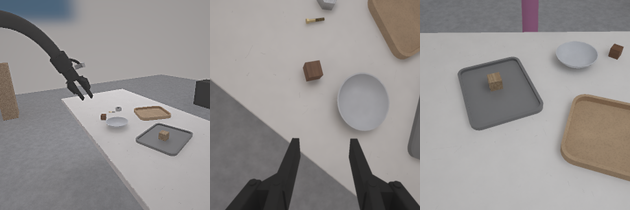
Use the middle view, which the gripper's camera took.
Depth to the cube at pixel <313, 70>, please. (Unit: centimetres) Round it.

30 centimetres

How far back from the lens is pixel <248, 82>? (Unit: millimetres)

296 millimetres

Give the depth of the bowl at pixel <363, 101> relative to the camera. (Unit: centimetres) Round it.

34 centimetres

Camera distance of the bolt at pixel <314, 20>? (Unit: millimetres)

332 millimetres

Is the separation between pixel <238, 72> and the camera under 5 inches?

no

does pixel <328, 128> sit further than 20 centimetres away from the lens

yes

